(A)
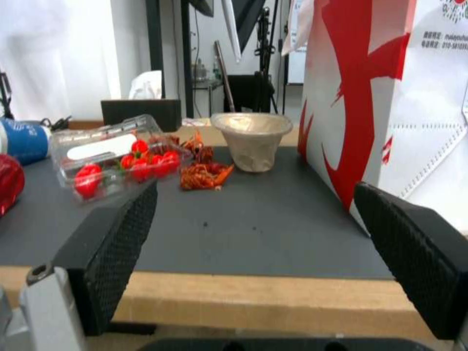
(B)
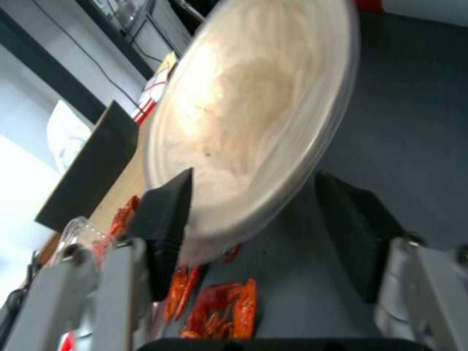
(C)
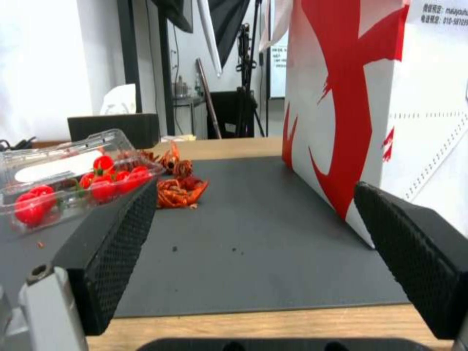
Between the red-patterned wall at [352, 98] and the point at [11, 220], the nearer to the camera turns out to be the red-patterned wall at [352, 98].
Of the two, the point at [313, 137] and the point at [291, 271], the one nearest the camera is the point at [291, 271].
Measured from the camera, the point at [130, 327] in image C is 17.0 centimetres away.
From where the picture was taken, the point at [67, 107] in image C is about 72.5 centimetres away.
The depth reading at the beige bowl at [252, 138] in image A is 38.9 centimetres.
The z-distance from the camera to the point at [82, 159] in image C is 44.1 centimetres.
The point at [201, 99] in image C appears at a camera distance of 223.7 centimetres.
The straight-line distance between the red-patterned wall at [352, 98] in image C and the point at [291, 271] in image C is 14.8 centimetres.
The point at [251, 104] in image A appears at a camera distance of 270.0 centimetres.
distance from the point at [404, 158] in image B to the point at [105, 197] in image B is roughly 51.3 centimetres
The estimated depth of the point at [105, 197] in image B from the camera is 49.0 centimetres.
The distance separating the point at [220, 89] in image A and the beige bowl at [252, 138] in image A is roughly 220.4 centimetres.
